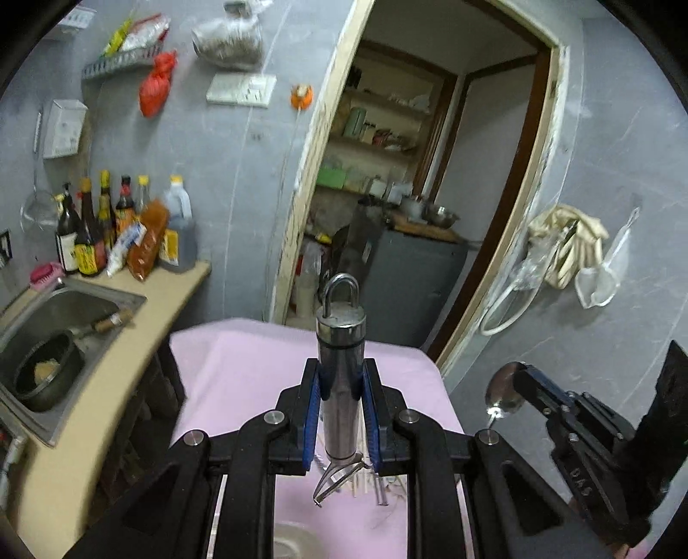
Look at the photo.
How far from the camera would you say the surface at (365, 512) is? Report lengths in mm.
280
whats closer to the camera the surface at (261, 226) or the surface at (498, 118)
surface at (261, 226)
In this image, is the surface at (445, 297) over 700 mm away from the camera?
Yes.
